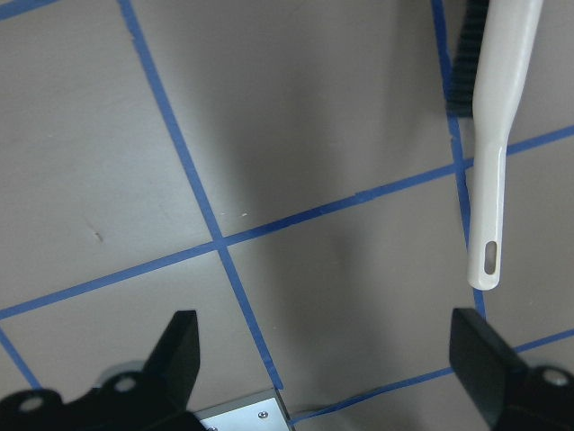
> How much distance separates the camera from the spot at pixel [210, 226]? (Unit: centimetres) Roughly is fine.
The range from the camera to the spot at pixel [210, 226] is 40 cm.
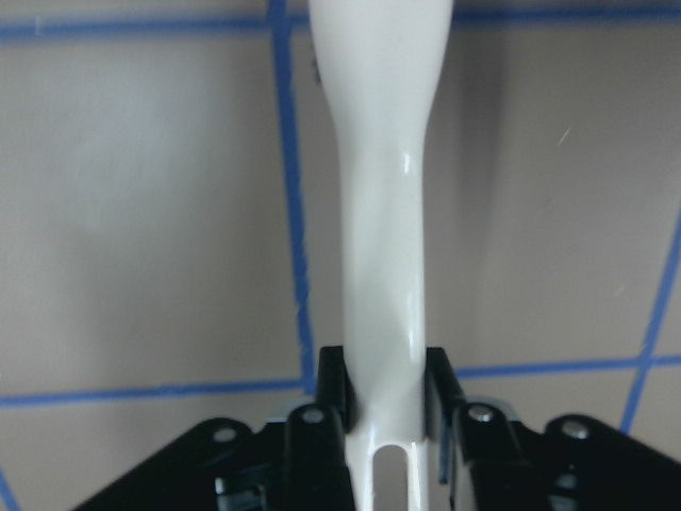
> How much distance separates the camera from the spot at pixel [17, 244]? (Unit: centimetres) Roughly is fine.
The range from the camera to the spot at pixel [17, 244] is 29 cm.
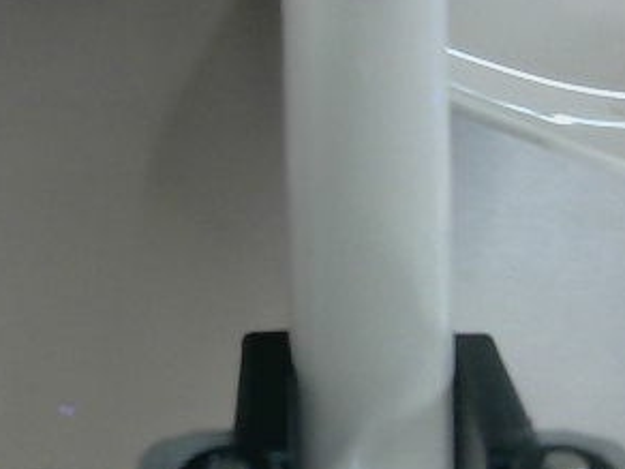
> How much distance separates the camera from the spot at pixel [538, 281]? (Unit: centimetres) Roughly is fine.
The range from the camera to the spot at pixel [538, 281] is 29 cm.
